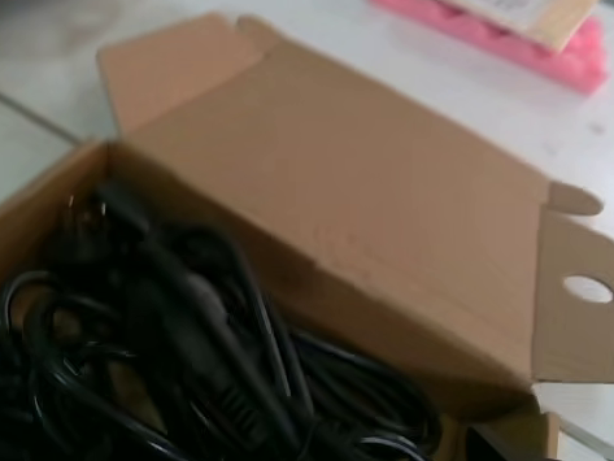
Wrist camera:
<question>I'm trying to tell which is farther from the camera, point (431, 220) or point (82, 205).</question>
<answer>point (431, 220)</answer>
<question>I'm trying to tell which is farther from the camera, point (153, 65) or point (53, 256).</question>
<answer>point (153, 65)</answer>
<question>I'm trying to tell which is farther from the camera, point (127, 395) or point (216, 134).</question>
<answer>point (216, 134)</answer>
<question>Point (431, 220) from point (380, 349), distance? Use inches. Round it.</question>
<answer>3</answer>
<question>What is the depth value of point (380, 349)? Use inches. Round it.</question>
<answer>10</answer>
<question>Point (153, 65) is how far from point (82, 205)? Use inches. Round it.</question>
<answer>4</answer>
